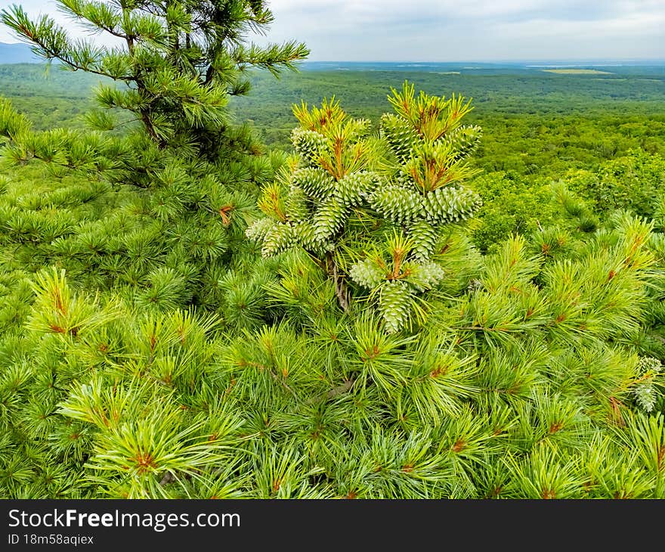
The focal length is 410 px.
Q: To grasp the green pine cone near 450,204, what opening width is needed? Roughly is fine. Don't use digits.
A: Eight centimetres.
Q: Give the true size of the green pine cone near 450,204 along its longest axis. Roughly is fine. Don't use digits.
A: Twelve centimetres.
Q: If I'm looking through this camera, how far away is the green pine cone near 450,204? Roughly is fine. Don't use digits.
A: Eighty-seven centimetres.
